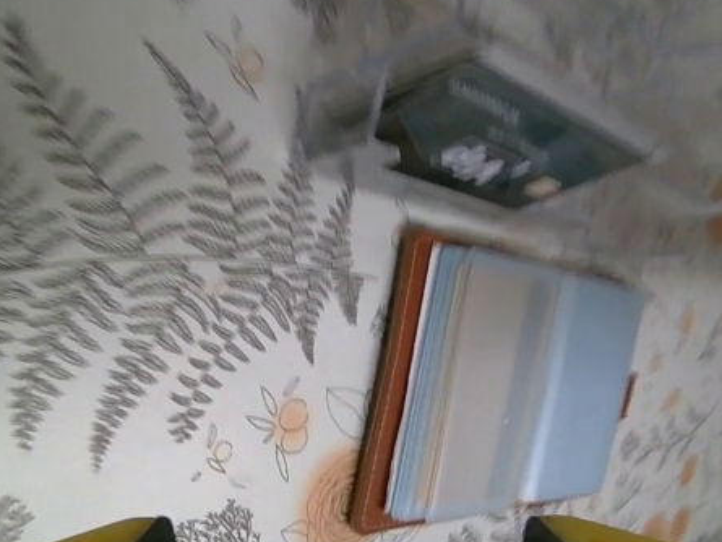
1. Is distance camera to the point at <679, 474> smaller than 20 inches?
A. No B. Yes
B. Yes
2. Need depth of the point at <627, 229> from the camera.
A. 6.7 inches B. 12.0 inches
B. 12.0 inches
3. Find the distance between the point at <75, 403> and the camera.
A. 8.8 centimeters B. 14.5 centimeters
B. 14.5 centimeters
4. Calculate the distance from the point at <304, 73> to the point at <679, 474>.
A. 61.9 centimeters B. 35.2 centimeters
B. 35.2 centimeters
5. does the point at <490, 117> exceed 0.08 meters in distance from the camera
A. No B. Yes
B. Yes
